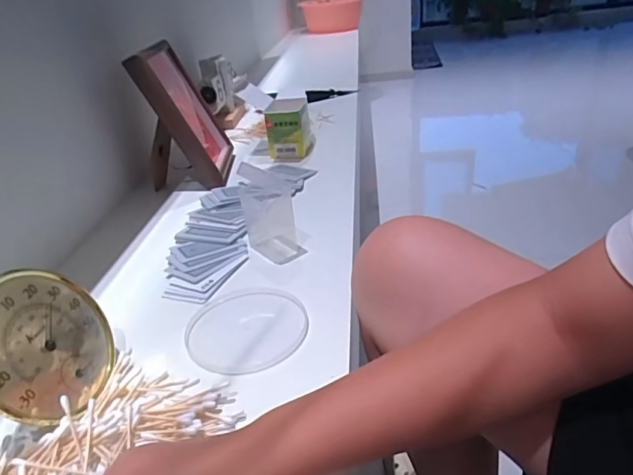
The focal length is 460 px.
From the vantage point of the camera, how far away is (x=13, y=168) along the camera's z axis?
1.18 metres

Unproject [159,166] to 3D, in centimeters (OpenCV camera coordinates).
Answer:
(-26.3, -11.7, 78.2)

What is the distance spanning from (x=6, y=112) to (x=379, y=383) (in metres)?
1.15

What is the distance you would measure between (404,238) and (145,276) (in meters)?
0.31

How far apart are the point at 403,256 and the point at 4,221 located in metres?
1.26

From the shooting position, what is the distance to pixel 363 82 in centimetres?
267.4

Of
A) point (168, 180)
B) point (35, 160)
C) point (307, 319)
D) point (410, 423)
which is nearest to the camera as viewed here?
point (410, 423)

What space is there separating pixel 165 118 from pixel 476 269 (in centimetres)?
51.2

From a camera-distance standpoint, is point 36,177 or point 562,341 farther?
point 36,177

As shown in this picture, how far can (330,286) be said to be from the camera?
19.53 inches

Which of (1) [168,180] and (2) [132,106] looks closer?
(2) [132,106]

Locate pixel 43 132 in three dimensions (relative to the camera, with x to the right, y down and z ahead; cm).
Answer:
(-64.8, -24.9, 112.1)

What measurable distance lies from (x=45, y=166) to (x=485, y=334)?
48.22 inches

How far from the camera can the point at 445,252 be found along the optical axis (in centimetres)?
39.0

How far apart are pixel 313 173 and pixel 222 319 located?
14.58 inches

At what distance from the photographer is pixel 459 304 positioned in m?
0.37

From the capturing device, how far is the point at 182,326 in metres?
0.46

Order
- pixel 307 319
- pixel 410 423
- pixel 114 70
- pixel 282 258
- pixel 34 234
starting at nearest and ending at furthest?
pixel 410 423 < pixel 307 319 < pixel 282 258 < pixel 114 70 < pixel 34 234

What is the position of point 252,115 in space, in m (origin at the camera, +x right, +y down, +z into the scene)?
(-0.142, -0.271, 1.052)

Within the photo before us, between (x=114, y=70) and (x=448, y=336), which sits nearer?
(x=448, y=336)

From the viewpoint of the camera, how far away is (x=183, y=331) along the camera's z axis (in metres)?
0.45

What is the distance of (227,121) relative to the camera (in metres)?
1.03

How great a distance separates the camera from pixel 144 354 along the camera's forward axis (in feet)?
1.39
